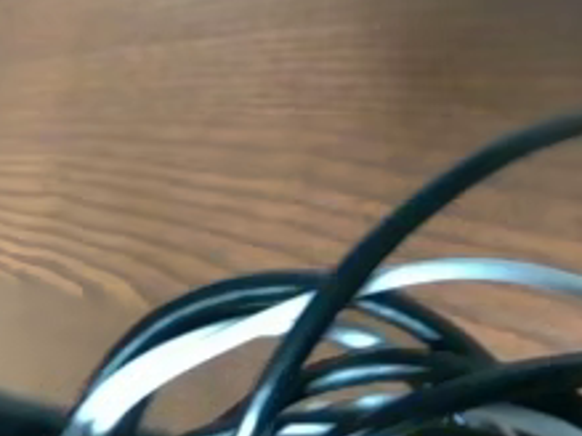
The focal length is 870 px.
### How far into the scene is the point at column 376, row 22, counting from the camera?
36.3 cm

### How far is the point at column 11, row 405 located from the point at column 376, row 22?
26.5 cm

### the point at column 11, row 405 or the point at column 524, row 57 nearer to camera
The point at column 11, row 405

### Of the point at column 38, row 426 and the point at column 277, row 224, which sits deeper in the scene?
The point at column 277, row 224

